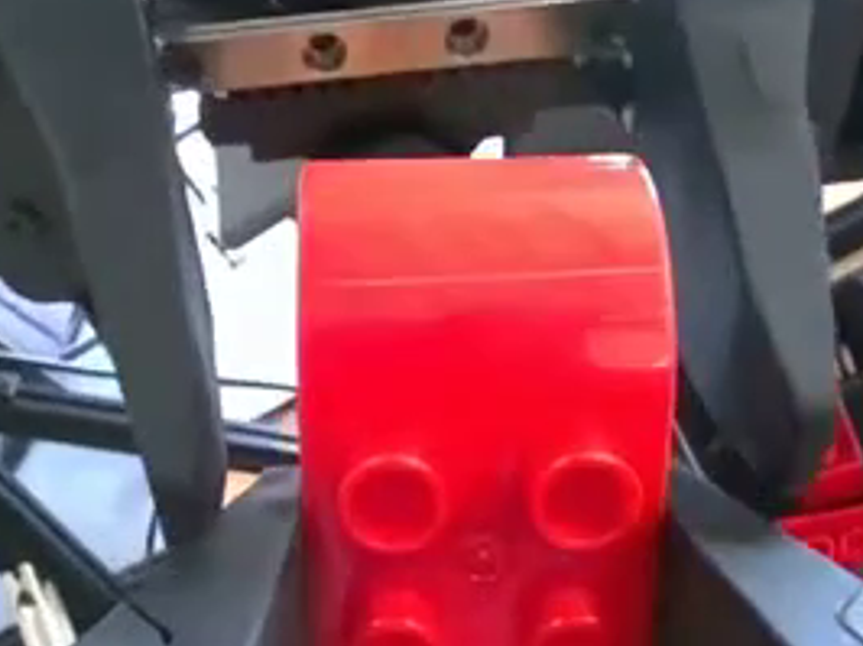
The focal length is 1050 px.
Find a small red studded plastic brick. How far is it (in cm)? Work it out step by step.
Location: (488, 345)
Endpoints: (300, 431), (669, 425)
Size in the image = √((669 − 300)² + (431 − 425)²) = 369 px
Real size ≈ 3.1 cm
Depth = focal length × real size / size in the image = 1050 × 3.1 / 369 = 8.8 cm
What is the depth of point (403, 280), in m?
0.087
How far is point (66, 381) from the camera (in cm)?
55.0
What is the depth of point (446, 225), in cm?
9.1
